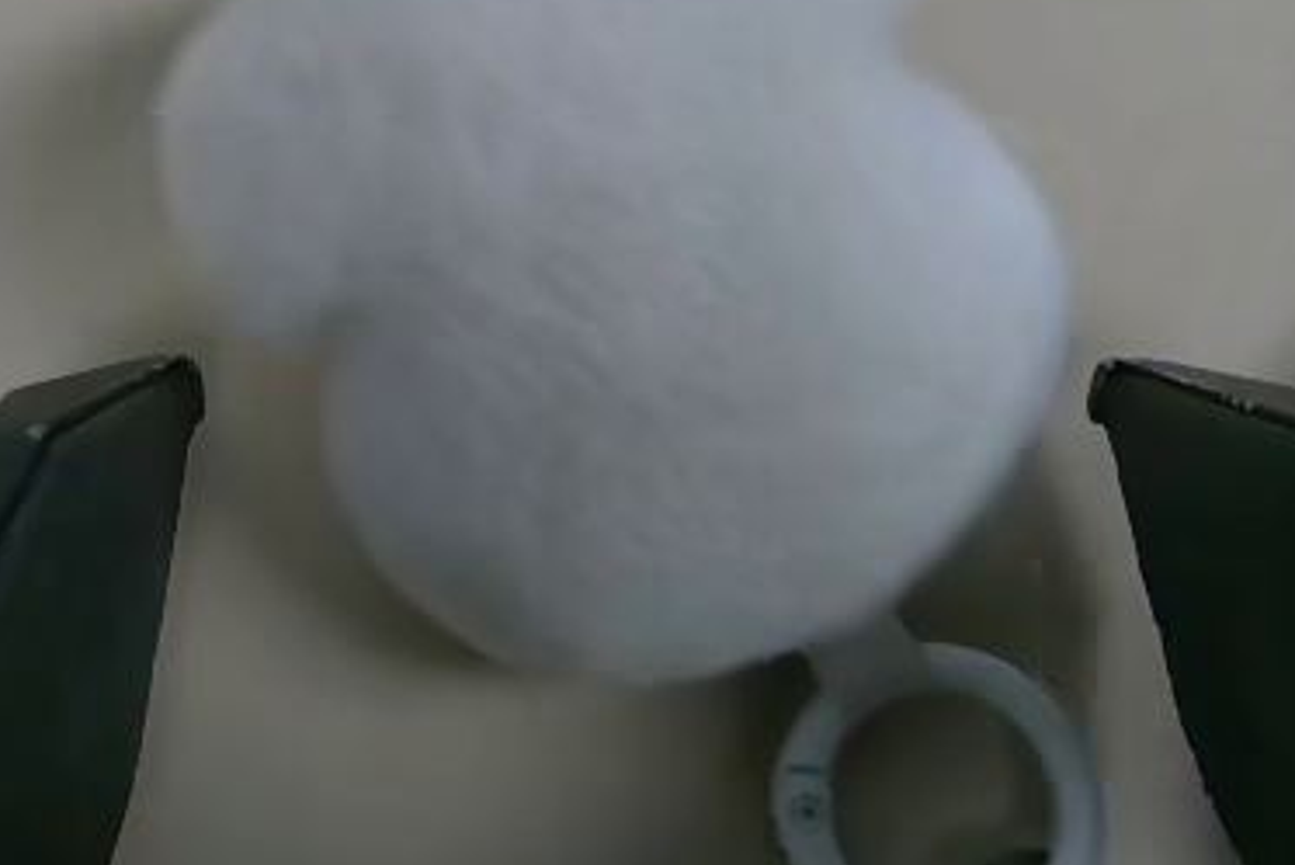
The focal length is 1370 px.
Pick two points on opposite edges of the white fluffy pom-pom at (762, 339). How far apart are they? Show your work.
Actual size ≈ 5.0 cm
Edges: (351, 529), (1045, 210)
Apparent size = √((1045 - 351)² + (529 - 210)²) = 764 px
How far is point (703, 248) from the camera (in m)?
0.079
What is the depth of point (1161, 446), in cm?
8.9
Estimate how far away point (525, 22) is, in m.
0.079
